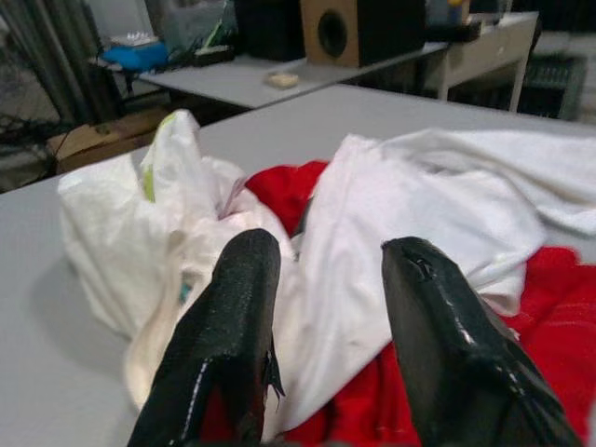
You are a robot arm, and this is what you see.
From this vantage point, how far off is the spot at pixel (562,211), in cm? The depth is 40.1 cm.
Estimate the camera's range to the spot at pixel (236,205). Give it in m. The spot at pixel (236,205) sits about 0.407 m away.
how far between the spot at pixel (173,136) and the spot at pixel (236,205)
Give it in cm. I'd say 9.5 cm.
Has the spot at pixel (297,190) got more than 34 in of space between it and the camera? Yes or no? No
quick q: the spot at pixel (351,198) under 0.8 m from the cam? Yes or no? Yes
